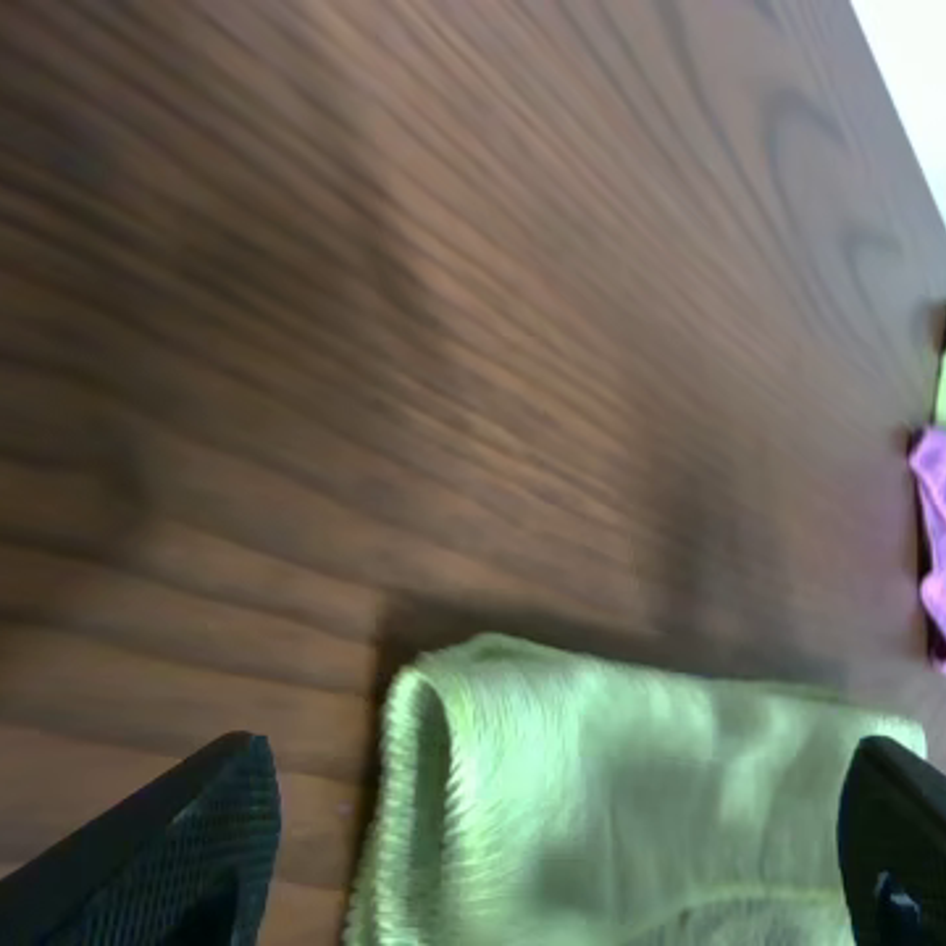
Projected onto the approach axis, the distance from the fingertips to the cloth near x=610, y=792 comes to 7 cm.
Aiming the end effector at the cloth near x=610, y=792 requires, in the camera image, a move down.
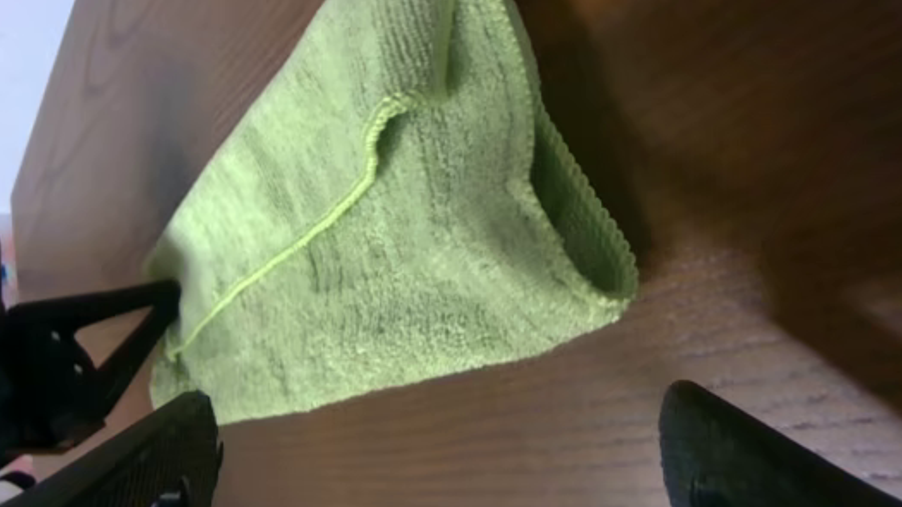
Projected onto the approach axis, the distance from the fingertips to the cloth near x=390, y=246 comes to 8 cm.
